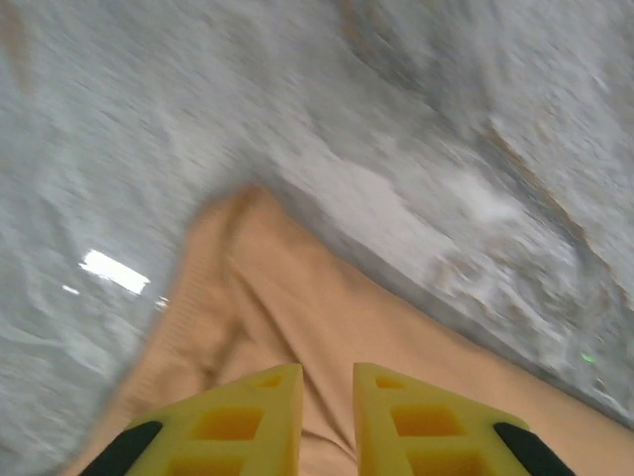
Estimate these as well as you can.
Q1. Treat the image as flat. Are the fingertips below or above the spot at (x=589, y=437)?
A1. above

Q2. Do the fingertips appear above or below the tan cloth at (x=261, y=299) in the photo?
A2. below

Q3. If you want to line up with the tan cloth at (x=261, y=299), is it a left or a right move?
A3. left

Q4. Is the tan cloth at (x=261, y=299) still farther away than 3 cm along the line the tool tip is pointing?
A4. yes

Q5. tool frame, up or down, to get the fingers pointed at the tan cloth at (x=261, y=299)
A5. down

